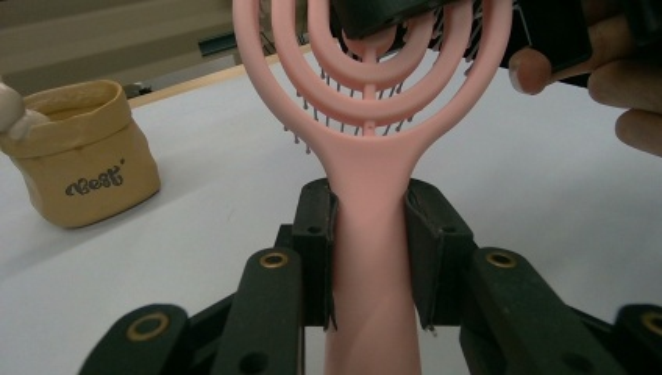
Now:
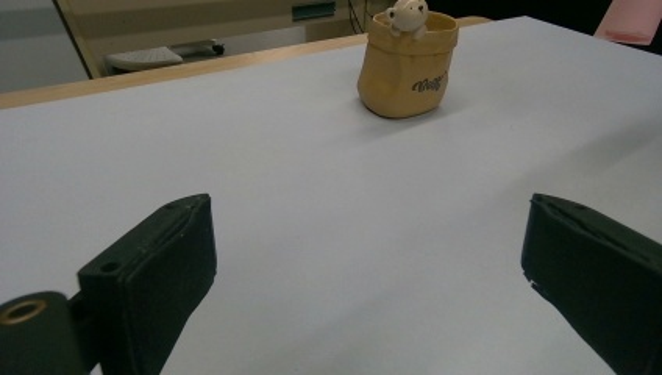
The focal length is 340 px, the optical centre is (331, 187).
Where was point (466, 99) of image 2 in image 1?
[205, 173]
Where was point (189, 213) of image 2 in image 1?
on the gripper
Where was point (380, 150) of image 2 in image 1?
[6, 294]
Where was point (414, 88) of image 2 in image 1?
[69, 192]
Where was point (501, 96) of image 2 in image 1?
[256, 159]
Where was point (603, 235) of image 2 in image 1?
on the gripper
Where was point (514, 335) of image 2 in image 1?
out of view
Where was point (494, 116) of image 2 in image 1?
[221, 197]
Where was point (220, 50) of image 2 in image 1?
[148, 94]
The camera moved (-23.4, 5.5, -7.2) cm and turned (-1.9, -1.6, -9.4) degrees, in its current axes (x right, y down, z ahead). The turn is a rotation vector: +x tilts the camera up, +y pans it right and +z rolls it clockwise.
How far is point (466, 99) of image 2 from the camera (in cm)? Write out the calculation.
Same point in image 1: (205, 173)
Lens distortion: small
With the camera's turn undone = (205, 173) rotated by (1.9, 1.6, 9.4) degrees = (220, 142)
Shift in x = 220 − 466 = -246 px
Pixels from centre = 220 − 331 = -111 px
Depth = (focal length × move right − pixels from centre × move ahead) / shift = (340 × (-23.4) − (-111) × (-7.2)) / (-246) = (-7956 − 799.2) / (-246) = -8755.2 / (-246) = 35.6 cm
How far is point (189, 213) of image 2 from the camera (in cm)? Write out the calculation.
Same point in image 1: it moves with the camera, so can't triangulate
Estimated depth ≈ 8.0 cm
